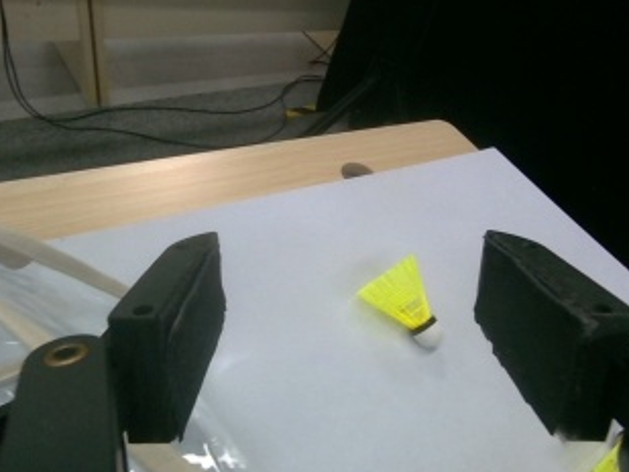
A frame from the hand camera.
(1) depth of point [347, 125]
A rough figure will do.
Solution: 179 cm
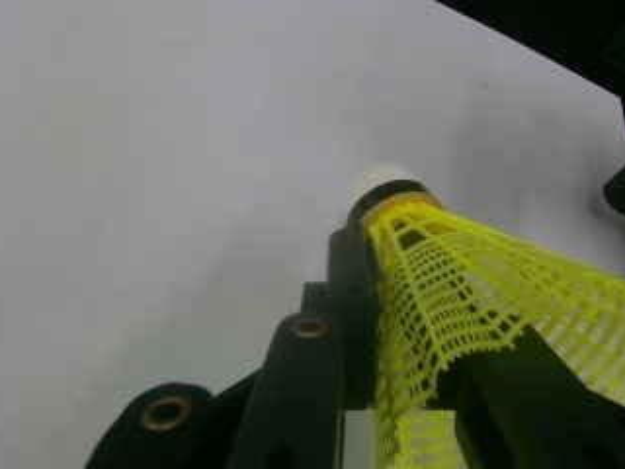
(2) depth of point [211, 247]
A rough figure will do.
Solution: 16 cm
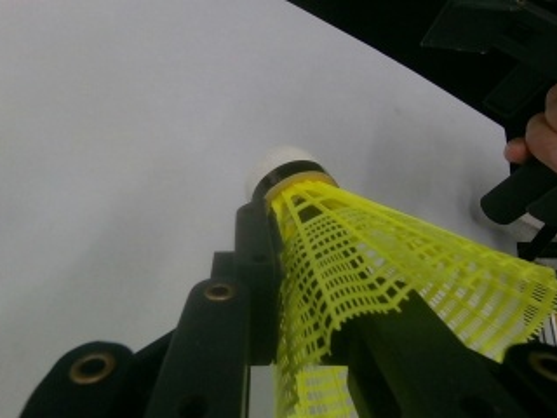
(3) depth of point [376, 114]
A rough figure will do.
Solution: 31 cm
